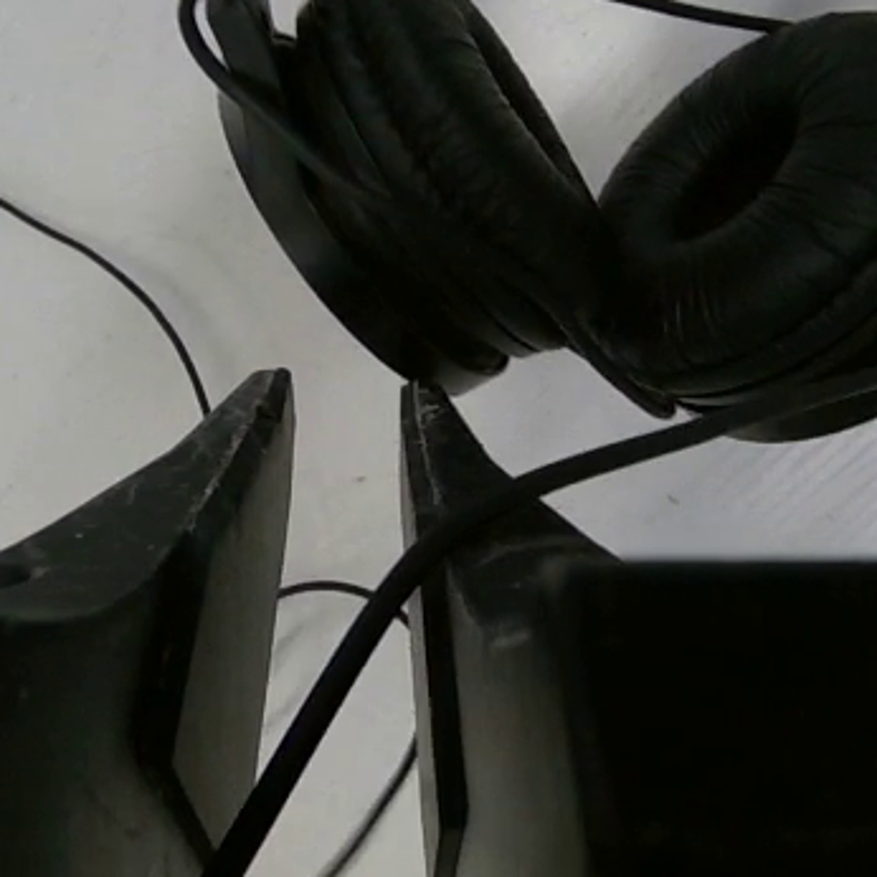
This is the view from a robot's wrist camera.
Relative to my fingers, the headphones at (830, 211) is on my right.
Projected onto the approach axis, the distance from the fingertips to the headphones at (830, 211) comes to 1.4 centimetres.
